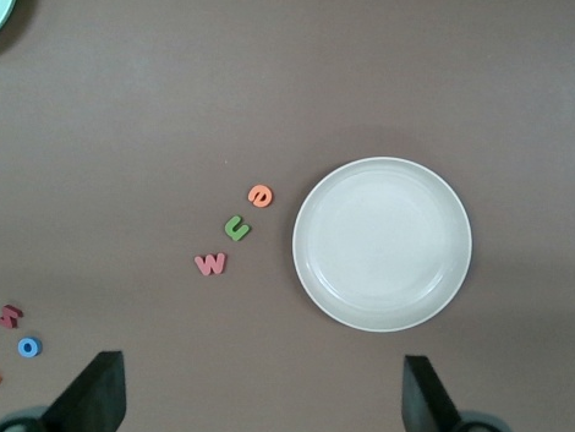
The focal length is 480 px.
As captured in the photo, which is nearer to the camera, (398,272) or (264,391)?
(398,272)

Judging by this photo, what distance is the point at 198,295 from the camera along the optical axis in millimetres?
578

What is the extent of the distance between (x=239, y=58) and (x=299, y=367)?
372 millimetres

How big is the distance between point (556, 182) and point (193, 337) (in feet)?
1.510

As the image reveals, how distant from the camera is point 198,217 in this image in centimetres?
56.4

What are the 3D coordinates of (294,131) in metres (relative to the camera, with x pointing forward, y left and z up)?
(0.540, -0.008, 0.097)

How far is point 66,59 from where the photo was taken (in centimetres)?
55.1

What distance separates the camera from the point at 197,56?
538 millimetres

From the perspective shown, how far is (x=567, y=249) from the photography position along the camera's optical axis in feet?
1.746

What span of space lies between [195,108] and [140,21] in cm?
11.8

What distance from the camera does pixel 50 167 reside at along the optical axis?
572 mm

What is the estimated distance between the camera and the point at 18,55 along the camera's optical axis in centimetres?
55.6

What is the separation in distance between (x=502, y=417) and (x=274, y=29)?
0.527 meters

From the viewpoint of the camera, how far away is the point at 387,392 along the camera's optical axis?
57.4 cm

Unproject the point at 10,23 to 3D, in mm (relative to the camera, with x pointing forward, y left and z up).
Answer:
(552, 327, 227)

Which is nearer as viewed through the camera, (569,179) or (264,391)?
(569,179)

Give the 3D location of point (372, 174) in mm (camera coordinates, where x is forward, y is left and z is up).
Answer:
(529, -96, 47)

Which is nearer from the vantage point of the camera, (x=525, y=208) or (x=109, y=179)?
(x=525, y=208)

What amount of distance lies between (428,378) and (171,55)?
0.500 meters

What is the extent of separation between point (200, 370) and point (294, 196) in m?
0.244

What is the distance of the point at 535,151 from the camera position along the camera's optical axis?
52.0cm
